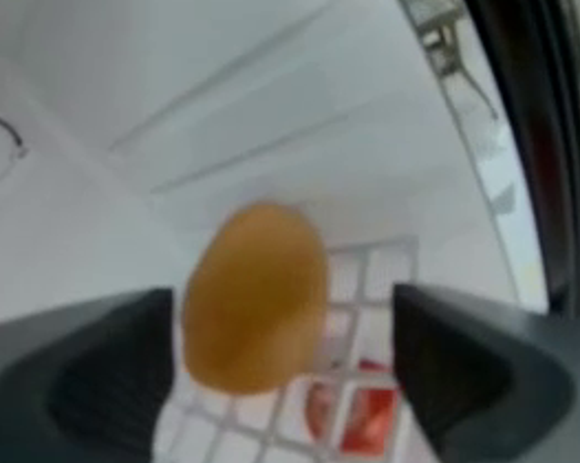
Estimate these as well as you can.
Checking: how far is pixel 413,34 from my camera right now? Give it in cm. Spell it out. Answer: nine centimetres
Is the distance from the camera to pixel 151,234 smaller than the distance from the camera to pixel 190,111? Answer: no
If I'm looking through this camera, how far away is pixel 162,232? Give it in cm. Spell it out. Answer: twenty-three centimetres
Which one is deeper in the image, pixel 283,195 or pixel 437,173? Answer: pixel 283,195
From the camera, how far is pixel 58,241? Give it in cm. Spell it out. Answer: eighteen centimetres
